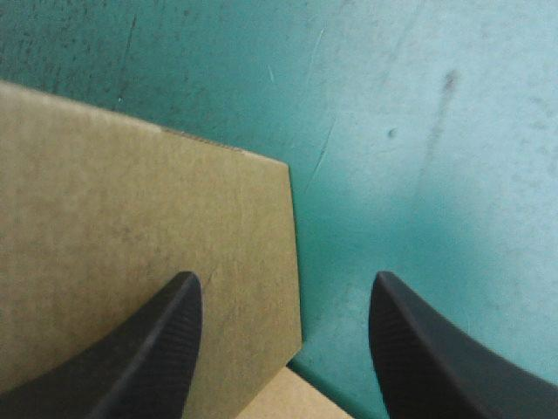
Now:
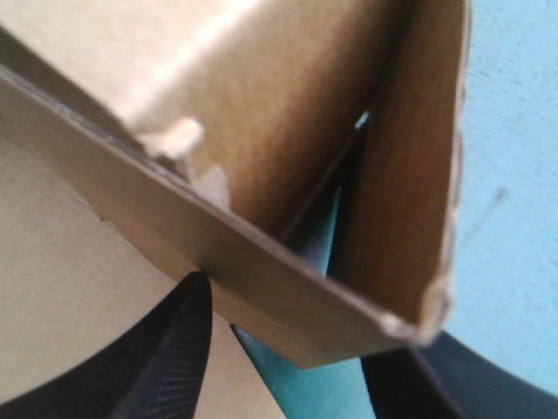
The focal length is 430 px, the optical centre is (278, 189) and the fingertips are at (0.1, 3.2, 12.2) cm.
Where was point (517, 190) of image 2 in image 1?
[468, 66]
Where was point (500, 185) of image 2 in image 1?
[447, 71]
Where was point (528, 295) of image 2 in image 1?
[518, 176]
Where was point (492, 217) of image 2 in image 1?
[449, 112]
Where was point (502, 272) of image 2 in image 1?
[481, 167]
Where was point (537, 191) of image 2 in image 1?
[492, 54]
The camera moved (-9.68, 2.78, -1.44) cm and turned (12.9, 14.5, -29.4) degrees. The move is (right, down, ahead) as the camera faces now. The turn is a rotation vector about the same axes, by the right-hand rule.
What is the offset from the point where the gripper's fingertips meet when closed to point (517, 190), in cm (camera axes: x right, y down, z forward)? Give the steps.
In image 1: (468, 66)
Lens distortion: small
Without the rotation = (468, 66) rotated by (-12.9, -14.5, 29.4) degrees = (359, 240)
Shift in x = 359 - 517 = -158 px
Pixels from centre = 359 - 278 = 81 px
Depth = (focal length · move right - pixels from centre · move ahead) / shift = (430 · (-9.68) - 81 · (-1.44)) / (-158) = (-4162.4 - (-116.64)) / (-158) = -4045.76 / (-158) = 25.6 cm
Right of the camera = (x - centre x) · depth / focal length = (517 - 278) · 25.6 / 430 = 14.2 cm
Down from the camera = (y - centre y) · depth / focal length = (190 - 189) · 25.6 / 430 = 0.1 cm
Offset = (right, down, depth) - fingertips = (14.2, 0.1, 25.6) - (0.1, 3.2, 12.2) = (14.1, -3.1, 13.4) cm
Is that point where the fingertips would close? no
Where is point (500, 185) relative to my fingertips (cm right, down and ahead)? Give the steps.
In image 1: (447, 71)
Lens distortion: small
Without the rotation = (447, 71) rotated by (-12.9, -14.5, 29.4) degrees = (342, 235)
Shift in x = 342 - 500 = -158 px
Pixels from centre = 342 - 278 = 64 px
Depth = (focal length · move right - pixels from centre · move ahead) / shift = (430 · (-9.68) - 64 · (-1.44)) / (-158) = (-4162.4 - (-92.16)) / (-158) = -4070.24 / (-158) = 25.8 cm
Right of the camera = (x - centre x) · depth / focal length = (500 - 278) · 25.8 / 430 = 13.3 cm
Down from the camera = (y - centre y) · depth / focal length = (185 - 189) · 25.8 / 430 = -0.2 cm
Offset = (right, down, depth) - fingertips = (13.3, -0.2, 25.8) - (0.1, 3.2, 12.2) = (13.2, -3.4, 13.6) cm
Is that point where the fingertips would close? no
